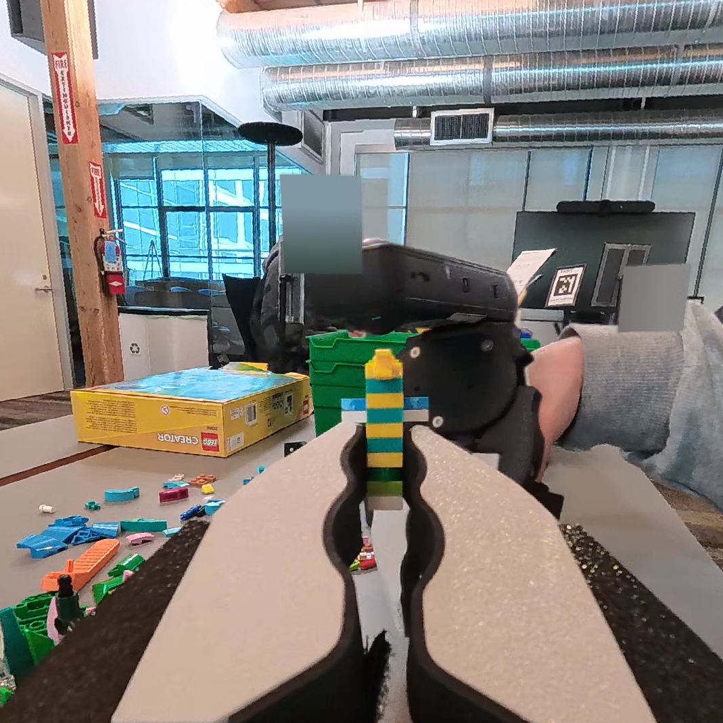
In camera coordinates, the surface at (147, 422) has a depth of 0.61 m.
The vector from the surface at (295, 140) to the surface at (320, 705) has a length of 4.10 m.
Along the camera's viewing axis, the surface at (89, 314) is 3.67 m out.
